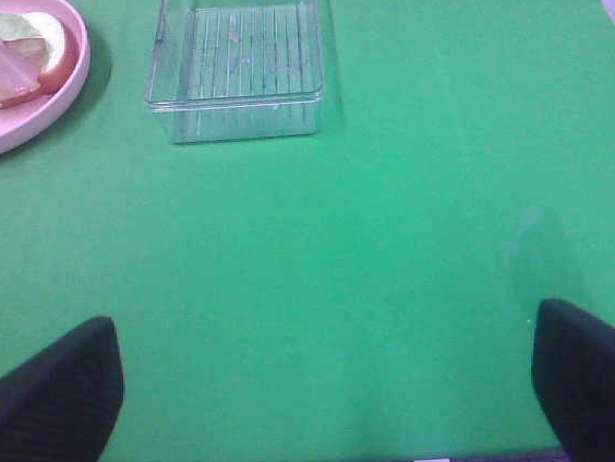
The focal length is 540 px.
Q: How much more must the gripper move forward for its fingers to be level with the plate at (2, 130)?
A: 33.6 cm in the pointing direction.
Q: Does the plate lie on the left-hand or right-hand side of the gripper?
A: Left.
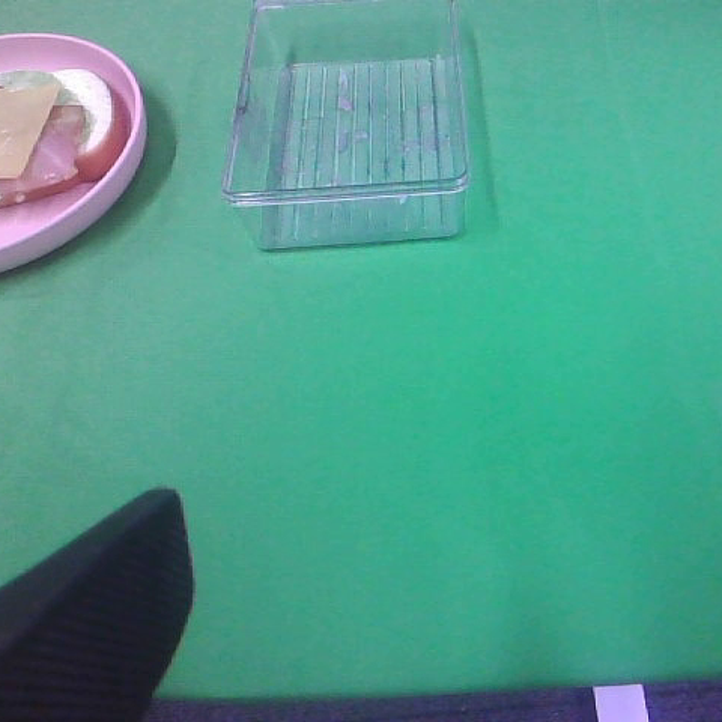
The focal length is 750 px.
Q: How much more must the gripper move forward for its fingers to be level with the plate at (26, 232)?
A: 33.8 cm in the pointing direction.
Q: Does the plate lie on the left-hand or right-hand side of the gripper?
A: Left.
